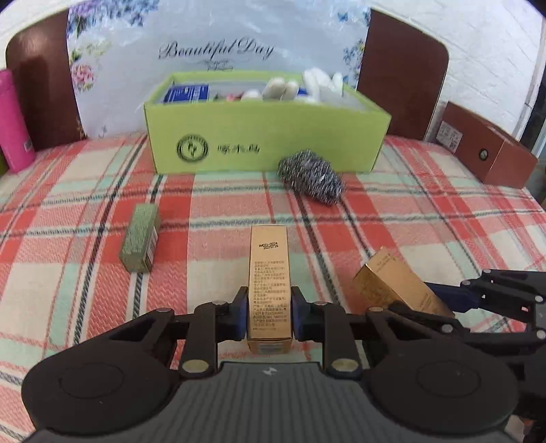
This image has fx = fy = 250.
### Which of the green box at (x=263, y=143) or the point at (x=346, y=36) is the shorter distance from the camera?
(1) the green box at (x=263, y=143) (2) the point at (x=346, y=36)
1

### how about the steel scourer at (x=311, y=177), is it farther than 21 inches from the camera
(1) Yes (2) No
2

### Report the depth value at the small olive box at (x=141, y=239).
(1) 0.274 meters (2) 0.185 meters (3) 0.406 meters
2

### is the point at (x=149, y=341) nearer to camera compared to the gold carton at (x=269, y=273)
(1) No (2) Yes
2

